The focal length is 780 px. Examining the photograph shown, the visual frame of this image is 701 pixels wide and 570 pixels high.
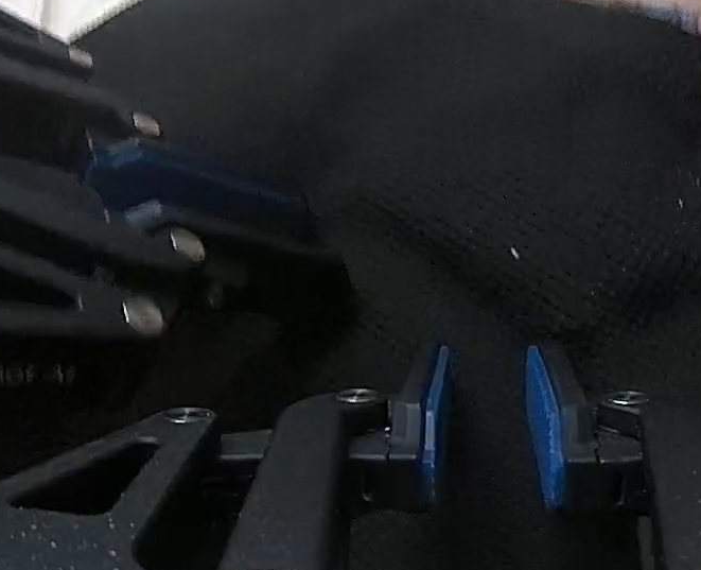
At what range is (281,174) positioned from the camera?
0.658 feet

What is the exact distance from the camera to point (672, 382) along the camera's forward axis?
14.7 cm

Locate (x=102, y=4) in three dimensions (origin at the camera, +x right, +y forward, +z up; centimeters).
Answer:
(-11.4, 32.3, 11.8)

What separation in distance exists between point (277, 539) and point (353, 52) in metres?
0.17

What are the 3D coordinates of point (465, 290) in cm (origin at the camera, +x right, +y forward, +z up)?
(2.4, 16.9, -0.1)

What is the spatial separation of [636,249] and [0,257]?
0.12 m

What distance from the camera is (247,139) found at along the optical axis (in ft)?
0.69

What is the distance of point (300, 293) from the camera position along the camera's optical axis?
0.570ft

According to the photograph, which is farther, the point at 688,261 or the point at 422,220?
the point at 422,220

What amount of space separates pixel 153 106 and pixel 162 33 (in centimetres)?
4.3

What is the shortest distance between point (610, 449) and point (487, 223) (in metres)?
0.08

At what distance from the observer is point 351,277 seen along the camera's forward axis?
0.18m

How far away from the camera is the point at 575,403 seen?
4.14 inches

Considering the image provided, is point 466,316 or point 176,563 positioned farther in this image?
point 466,316

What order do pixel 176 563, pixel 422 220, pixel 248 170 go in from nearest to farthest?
pixel 176 563 → pixel 422 220 → pixel 248 170

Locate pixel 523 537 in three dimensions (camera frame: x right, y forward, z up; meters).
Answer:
(0.029, 0.134, -0.046)

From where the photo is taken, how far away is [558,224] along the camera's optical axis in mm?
161

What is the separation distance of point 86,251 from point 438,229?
0.08 m

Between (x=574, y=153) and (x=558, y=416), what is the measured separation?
8.4cm

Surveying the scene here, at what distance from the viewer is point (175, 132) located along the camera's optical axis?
8.67 inches

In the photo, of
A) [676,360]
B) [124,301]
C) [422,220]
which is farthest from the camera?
[422,220]

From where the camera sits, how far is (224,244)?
15.5 centimetres

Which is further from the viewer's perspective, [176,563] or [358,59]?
[358,59]
